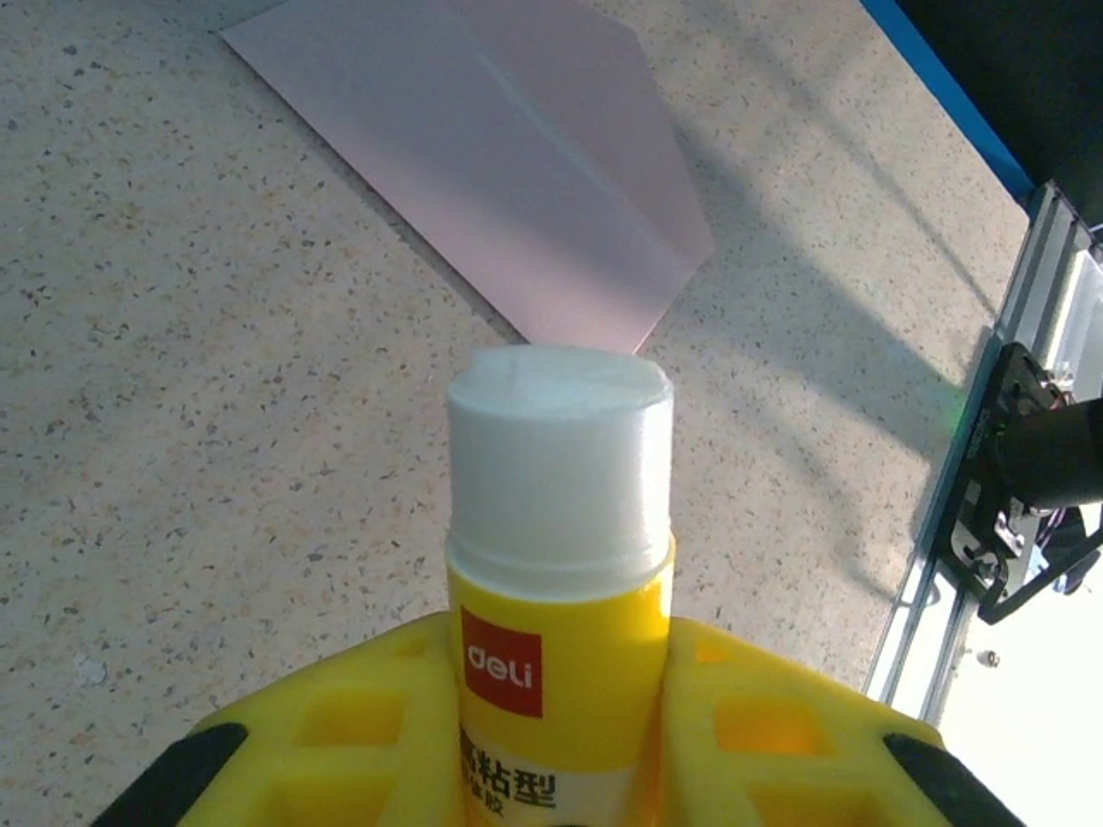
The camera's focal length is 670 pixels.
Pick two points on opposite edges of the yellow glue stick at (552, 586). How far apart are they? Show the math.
Actual size: about 2.3 cm
Endpoints: (450, 586), (671, 586)
Size in pixels = 671 - 450 = 221 px
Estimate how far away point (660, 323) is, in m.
0.343
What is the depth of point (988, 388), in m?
0.468
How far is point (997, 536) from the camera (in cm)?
40.6
